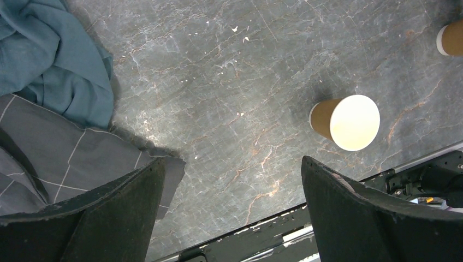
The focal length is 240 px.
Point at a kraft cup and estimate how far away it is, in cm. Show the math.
Pixel: (343, 118)
Edge pixels: (340, 98), (351, 150)
Span in pixels = sqrt((351 - 340)**2 + (150 - 98)**2) = 53 px
True span ~ 8.4 cm
Distance from the camera = focal length * true span / span in pixels = 240 * 8.4 / 53 = 38.0 cm
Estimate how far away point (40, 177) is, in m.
0.317
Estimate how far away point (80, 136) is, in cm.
32.6
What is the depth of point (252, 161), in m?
0.437
